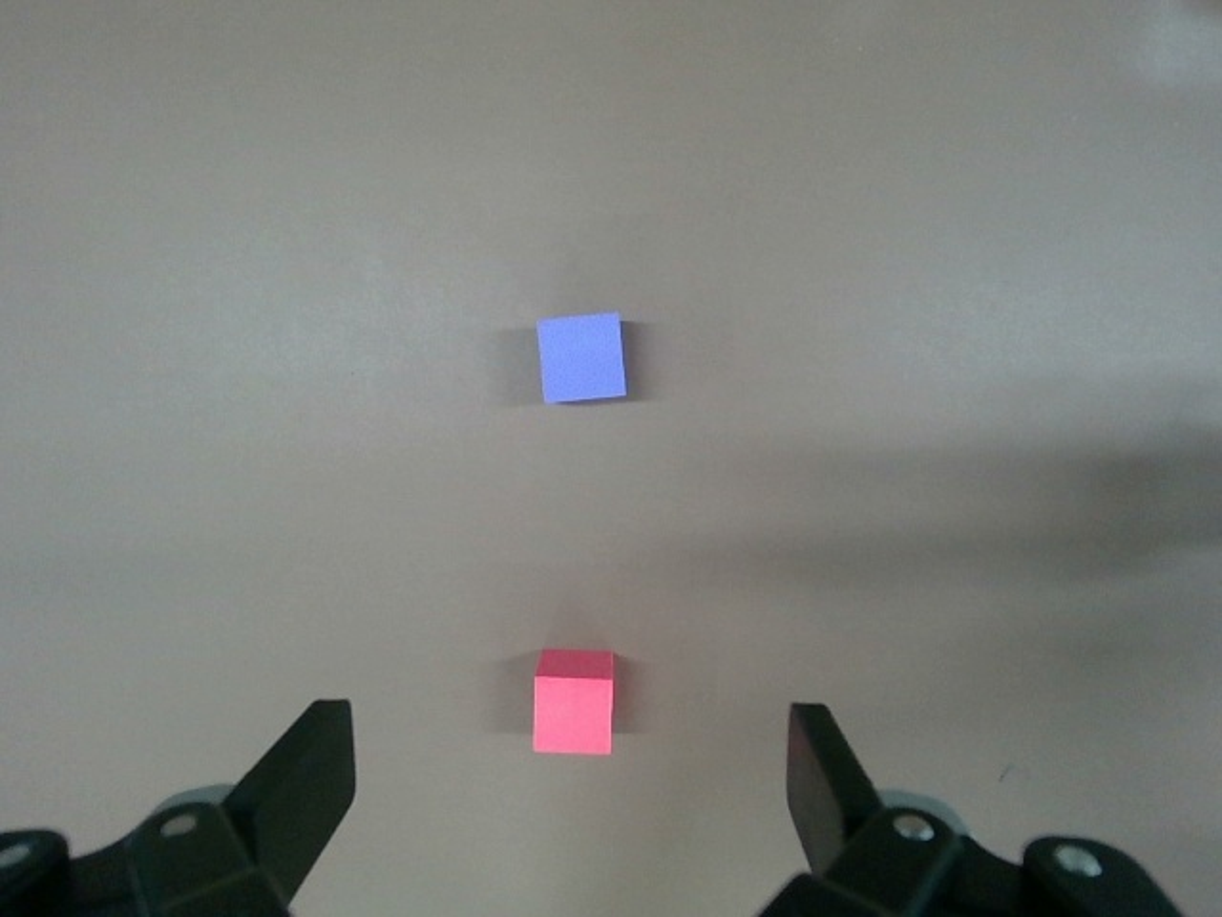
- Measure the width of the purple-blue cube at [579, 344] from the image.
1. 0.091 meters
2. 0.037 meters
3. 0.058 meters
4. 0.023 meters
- 3
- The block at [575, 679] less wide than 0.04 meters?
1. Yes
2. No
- 2
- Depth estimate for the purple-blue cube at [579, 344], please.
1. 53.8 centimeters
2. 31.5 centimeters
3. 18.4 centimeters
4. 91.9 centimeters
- 1
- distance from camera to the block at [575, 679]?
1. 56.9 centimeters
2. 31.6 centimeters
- 1
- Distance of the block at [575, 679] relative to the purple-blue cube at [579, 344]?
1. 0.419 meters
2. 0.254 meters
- 2
